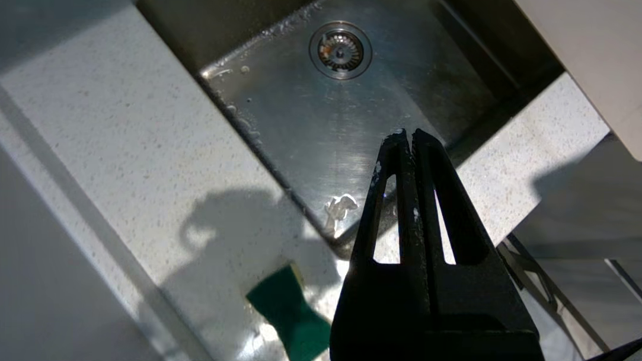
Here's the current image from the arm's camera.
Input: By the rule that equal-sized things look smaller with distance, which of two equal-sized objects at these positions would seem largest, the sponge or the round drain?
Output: the sponge
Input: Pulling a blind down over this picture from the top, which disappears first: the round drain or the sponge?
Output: the round drain
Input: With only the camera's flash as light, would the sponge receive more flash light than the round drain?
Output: yes
